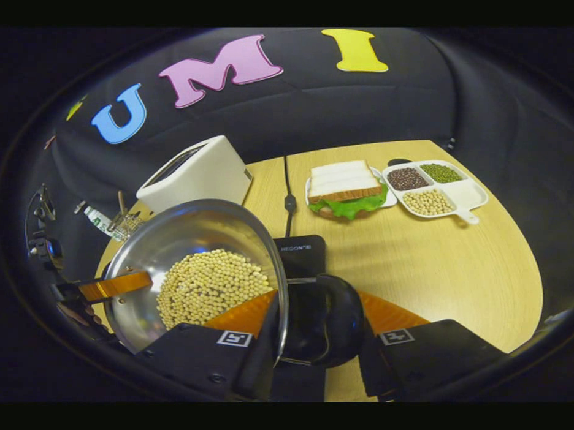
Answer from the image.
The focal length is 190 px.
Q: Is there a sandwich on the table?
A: Yes, there is a sandwich with lettuce on the table.
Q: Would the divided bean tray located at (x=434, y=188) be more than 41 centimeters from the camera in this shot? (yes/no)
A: no
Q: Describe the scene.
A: A gripper reaches over a light wooden table, next to a metal pot holding pale yellow beans. A white toaster-like appliance, a sandwich and a divided white tray of beans and grains sit further back. Behind them, colourful letters hang on a black cloth backdrop.
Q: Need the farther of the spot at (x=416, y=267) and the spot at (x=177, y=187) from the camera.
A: the spot at (x=177, y=187)
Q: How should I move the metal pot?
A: Hold it firmly by the handle and keep it level so that its contents don't spill.
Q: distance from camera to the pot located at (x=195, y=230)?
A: 21.8 centimeters
